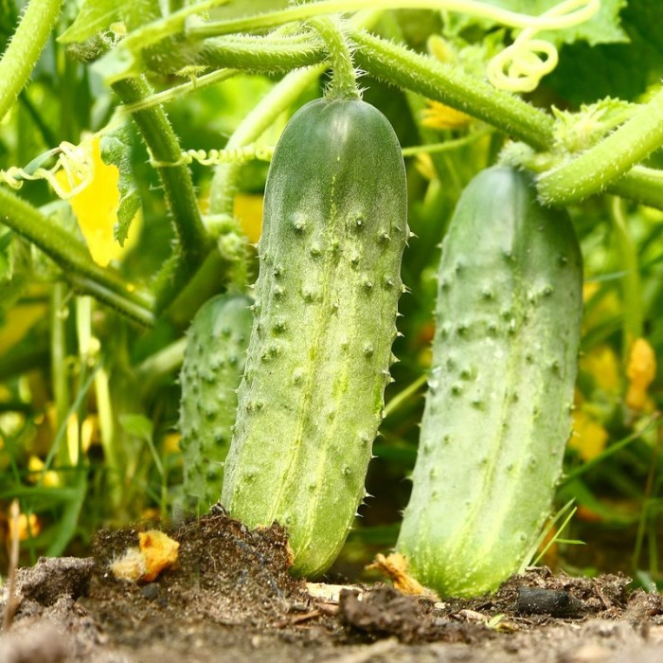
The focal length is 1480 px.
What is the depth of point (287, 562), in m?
0.337
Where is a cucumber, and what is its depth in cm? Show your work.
Position in the image: (320, 327)
Edge pixels: (294, 569), (354, 99)
Span in the image = √((354 − 294)² + (569 − 99)²) = 474 px
True span ≈ 11.0 cm
Depth = focal length × true span ÷ span in the image = 1480 × 11.0 ÷ 474 = 34.3 cm
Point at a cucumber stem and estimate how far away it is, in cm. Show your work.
Position in the image: (171, 188)
Edge pixels: (141, 79), (190, 277)
Span in the image = √((190 − 141)² + (277 − 79)²) = 204 px
True span ≈ 5.4 cm
Depth = focal length × true span ÷ span in the image = 1480 × 5.4 ÷ 204 = 39.2 cm
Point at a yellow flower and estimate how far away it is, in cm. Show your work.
Position in the image: (98, 206)
Edge pixels: (84, 139), (110, 260)
Span in the image = √((110 − 84)² + (260 − 139)²) = 124 px
True span ≈ 2.8 cm
Depth = focal length × true span ÷ span in the image = 1480 × 2.8 ÷ 124 = 33.4 cm
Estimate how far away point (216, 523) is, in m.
0.341
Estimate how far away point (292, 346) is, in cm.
34.4
